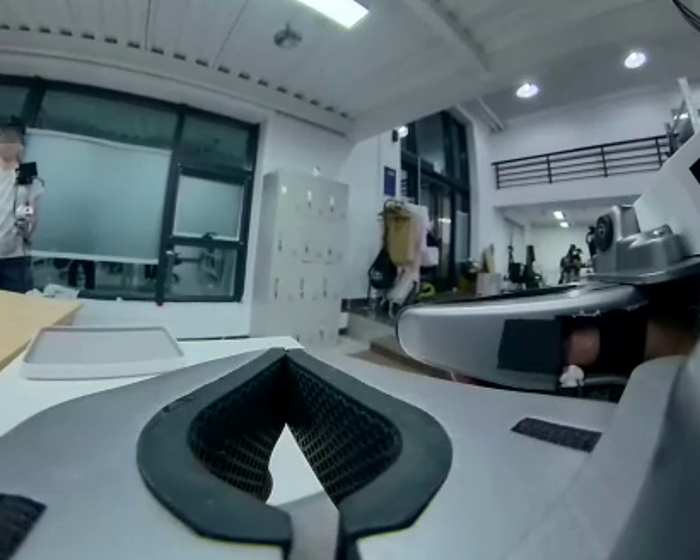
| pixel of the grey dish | x=101, y=350 |
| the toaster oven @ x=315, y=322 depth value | not in the image |
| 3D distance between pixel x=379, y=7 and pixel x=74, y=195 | 10.5ft |
